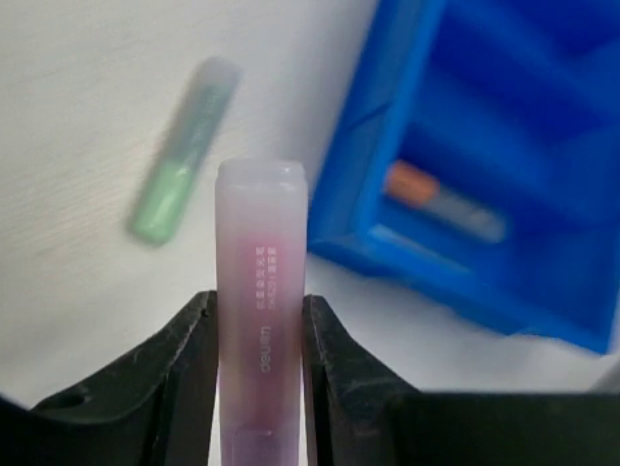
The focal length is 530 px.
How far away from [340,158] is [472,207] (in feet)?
0.37

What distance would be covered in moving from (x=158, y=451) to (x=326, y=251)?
0.840ft

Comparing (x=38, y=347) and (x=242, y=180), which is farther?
(x=38, y=347)

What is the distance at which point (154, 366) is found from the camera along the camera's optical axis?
9.0 centimetres

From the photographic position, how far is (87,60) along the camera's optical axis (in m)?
0.29

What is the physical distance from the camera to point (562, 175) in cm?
41.9

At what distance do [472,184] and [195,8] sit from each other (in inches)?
8.41

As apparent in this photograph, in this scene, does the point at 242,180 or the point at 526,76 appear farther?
the point at 526,76

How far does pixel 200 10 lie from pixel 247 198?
9.62 inches

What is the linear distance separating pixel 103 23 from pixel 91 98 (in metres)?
0.05

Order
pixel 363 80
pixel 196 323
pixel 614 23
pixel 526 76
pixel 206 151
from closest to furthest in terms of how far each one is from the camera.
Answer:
pixel 196 323 < pixel 206 151 < pixel 363 80 < pixel 526 76 < pixel 614 23

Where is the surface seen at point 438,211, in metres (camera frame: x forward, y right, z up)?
(0.371, 0.089, 0.015)

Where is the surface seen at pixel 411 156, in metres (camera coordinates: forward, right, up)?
(0.351, 0.066, 0.050)

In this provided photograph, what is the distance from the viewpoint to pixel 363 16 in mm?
383

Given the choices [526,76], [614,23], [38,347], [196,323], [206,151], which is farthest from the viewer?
[614,23]

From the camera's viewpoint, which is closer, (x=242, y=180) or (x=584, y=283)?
(x=242, y=180)

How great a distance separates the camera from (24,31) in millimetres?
279

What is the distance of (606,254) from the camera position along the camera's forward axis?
356mm

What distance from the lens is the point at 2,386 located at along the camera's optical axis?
257 millimetres

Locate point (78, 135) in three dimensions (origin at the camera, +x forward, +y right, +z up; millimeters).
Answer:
(286, -130, 54)

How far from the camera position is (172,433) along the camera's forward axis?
8.1cm

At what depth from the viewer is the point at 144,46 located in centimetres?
30.9

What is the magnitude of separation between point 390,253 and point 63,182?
18.1 cm
